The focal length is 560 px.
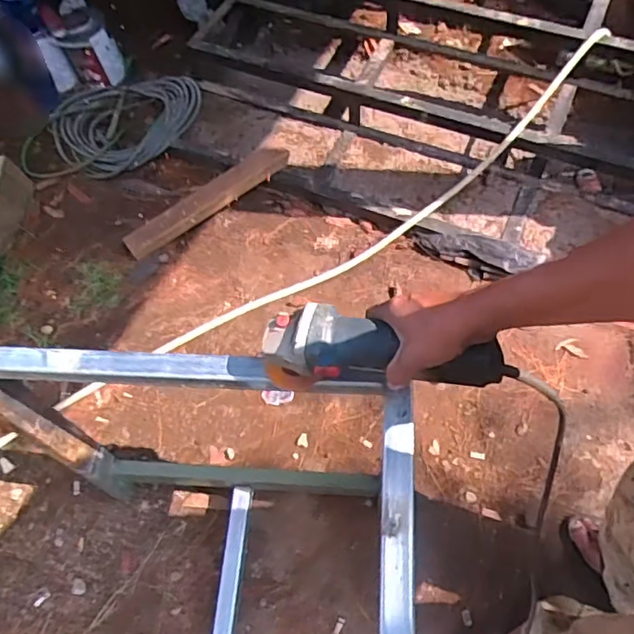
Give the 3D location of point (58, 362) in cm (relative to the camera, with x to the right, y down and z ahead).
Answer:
(-32.8, 5.8, 70.7)

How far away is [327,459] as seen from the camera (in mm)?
1224

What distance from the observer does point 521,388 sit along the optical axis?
1.304m

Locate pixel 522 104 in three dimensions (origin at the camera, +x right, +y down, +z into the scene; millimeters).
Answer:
(643, -666, 1748)

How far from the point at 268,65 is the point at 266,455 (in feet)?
3.708

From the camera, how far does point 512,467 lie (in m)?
1.196

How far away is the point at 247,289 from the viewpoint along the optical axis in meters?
1.478

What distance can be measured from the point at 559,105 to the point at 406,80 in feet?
1.686

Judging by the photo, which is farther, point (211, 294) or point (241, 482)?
point (211, 294)

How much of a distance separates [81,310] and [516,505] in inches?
44.82

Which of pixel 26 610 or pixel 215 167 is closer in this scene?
pixel 26 610

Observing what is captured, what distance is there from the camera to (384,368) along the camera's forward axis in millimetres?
575

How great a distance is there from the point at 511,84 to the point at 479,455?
3.980 ft

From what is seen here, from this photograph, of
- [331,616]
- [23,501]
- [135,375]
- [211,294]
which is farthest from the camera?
[211,294]

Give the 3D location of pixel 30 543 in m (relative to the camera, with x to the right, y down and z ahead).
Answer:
(-0.594, 0.470, 1.158)

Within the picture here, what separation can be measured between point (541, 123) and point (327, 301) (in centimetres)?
85.5

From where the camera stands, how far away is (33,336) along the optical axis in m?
1.411

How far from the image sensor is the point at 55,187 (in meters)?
1.662

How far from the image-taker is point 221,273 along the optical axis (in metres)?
1.507

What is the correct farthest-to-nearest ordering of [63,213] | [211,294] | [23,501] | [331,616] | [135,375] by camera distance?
[63,213]
[211,294]
[23,501]
[331,616]
[135,375]

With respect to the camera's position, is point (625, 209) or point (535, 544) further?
point (625, 209)

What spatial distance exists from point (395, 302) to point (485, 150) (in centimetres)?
121.2

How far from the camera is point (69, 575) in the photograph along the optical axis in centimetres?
112.9
